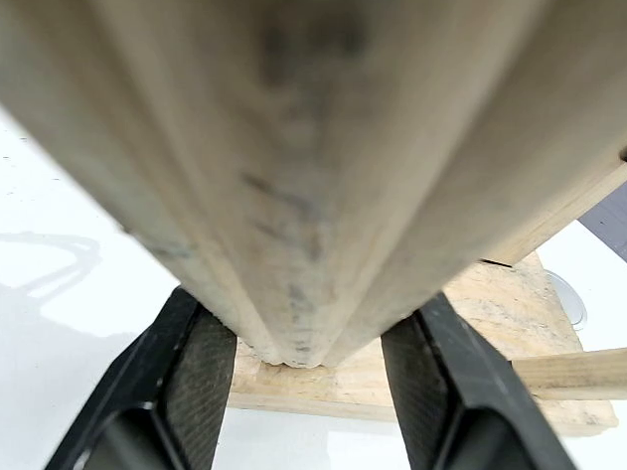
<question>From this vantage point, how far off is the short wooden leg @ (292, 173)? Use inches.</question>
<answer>About 1.5 in.</answer>
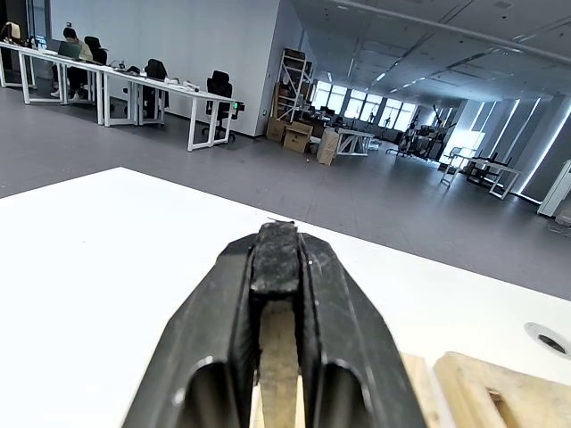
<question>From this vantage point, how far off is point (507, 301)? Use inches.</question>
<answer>About 15.5 in.</answer>
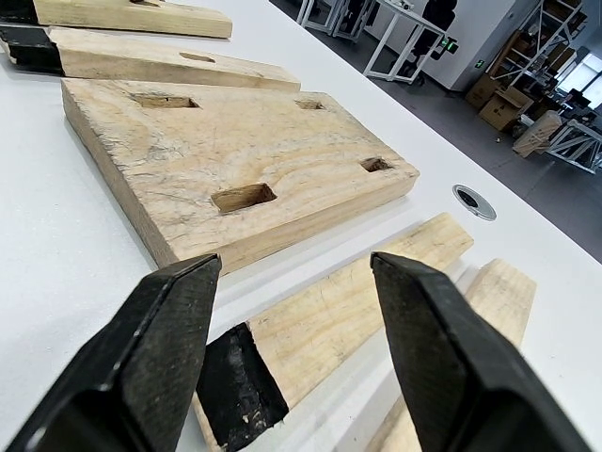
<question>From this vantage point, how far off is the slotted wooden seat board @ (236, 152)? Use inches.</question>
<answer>About 6.9 in.</answer>
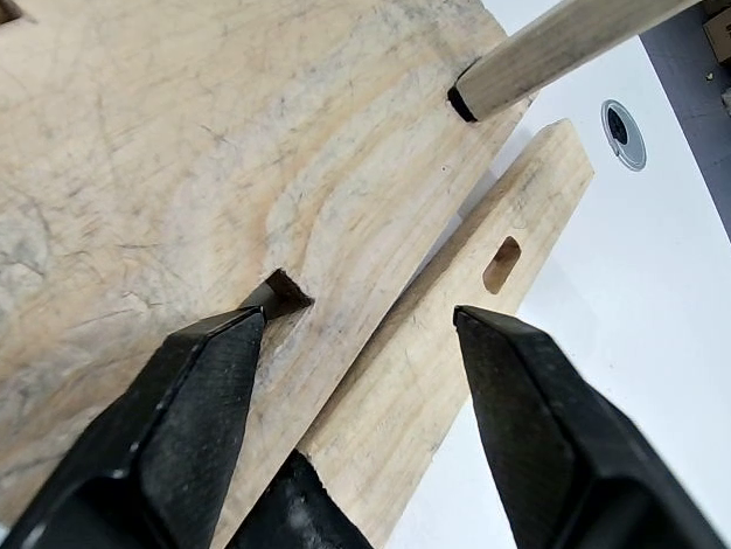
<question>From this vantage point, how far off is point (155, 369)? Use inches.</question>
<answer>About 2.4 in.</answer>
